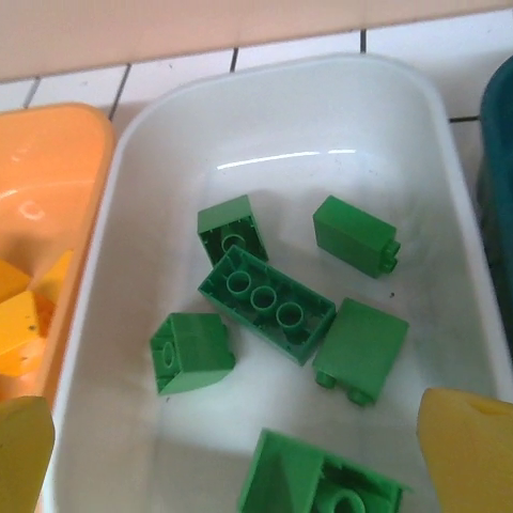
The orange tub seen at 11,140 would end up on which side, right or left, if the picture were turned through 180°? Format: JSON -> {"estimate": "right"}
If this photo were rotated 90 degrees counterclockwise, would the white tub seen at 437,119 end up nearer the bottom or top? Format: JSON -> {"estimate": "top"}
